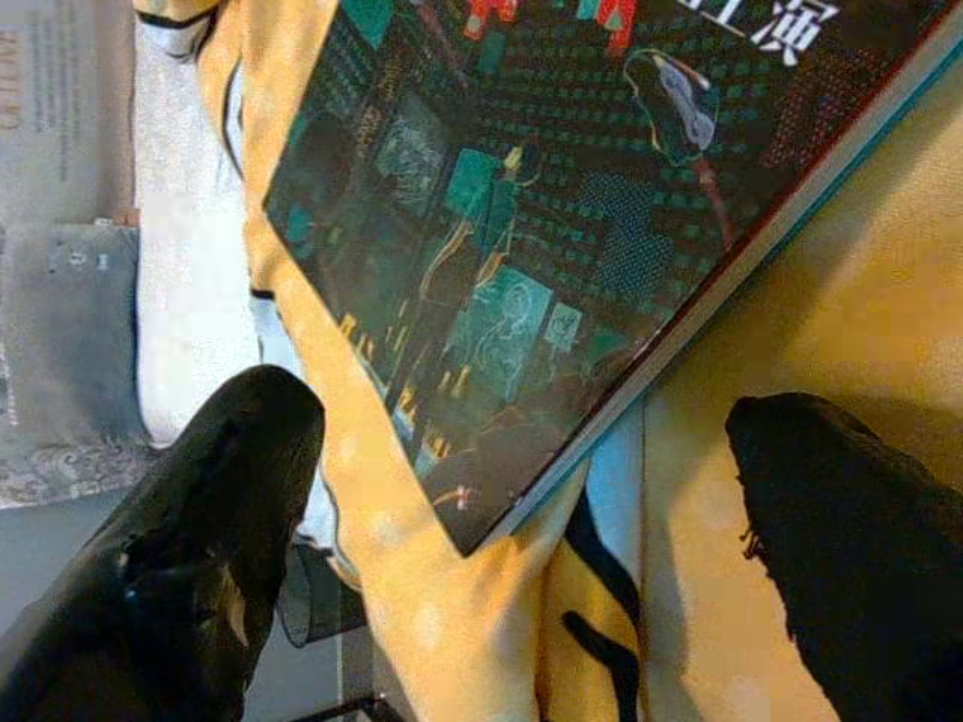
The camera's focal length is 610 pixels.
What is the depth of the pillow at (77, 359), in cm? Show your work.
Real size ~ 45.7 cm
Edges: (77, 226), (77, 497)
Size in the image = 497 - 226 = 271 px
Depth = focal length * real size / size in the image = 610 * 45.7 / 271 = 102.9 cm
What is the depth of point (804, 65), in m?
0.082
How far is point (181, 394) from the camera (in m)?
0.685
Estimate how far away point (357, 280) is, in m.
0.183
